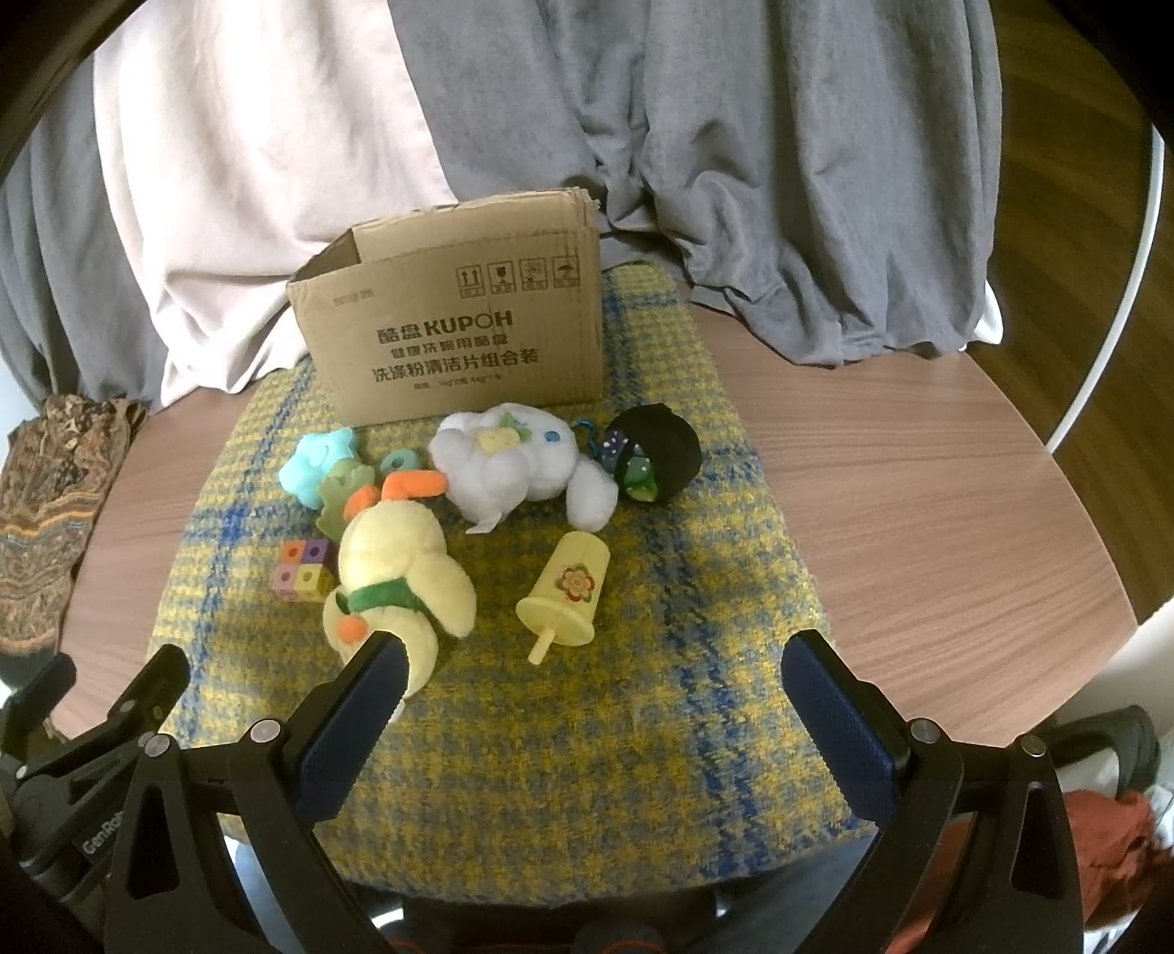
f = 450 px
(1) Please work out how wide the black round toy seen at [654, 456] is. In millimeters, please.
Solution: That'd be about 56 millimeters.
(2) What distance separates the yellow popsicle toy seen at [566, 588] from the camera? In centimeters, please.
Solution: It's roughly 22.6 centimeters from the lens.
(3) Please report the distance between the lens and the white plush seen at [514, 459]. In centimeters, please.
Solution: Looks like 25.6 centimeters.
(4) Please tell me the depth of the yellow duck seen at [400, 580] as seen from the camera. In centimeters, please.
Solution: It's roughly 21.4 centimeters from the lens.
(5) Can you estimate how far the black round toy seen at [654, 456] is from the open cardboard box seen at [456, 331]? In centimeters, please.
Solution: Approximately 16.9 centimeters.
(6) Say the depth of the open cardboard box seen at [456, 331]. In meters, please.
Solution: Roughly 0.298 meters.
